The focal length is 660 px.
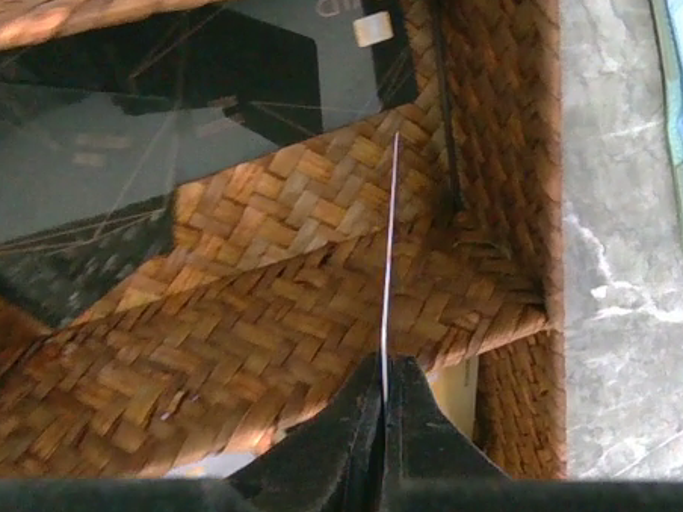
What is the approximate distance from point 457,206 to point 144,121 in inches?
4.43

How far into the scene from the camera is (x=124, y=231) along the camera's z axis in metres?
0.221

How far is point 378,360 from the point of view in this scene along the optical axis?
13.3cm

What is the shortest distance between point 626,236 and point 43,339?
23.7 cm

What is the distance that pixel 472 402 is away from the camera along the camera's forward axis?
0.995 feet

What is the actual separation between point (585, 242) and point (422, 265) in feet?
0.322

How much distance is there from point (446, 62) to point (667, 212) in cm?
13.8

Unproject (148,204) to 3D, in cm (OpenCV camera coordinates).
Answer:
(-6.0, -1.6, 21.8)

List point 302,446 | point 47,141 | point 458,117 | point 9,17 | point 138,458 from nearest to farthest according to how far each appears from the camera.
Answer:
point 302,446
point 9,17
point 138,458
point 47,141
point 458,117

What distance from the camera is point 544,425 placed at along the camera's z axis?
0.224 meters

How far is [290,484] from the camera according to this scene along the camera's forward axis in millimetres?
75

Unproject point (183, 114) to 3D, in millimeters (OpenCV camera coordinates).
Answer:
(-47, -43, 206)

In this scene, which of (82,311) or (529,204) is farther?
(82,311)

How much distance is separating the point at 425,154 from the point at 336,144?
0.110 ft

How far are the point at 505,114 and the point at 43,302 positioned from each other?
0.524ft

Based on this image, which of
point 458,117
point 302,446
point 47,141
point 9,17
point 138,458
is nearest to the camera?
point 302,446

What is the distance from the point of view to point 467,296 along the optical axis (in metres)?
0.203

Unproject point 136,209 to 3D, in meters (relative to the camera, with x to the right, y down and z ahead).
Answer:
(-0.064, -0.015, 0.217)

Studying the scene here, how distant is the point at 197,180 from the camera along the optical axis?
218 millimetres

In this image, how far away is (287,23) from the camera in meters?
0.199

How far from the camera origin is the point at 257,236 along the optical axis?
235 mm

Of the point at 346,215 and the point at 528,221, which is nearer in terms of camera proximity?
the point at 528,221

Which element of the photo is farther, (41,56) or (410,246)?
(410,246)
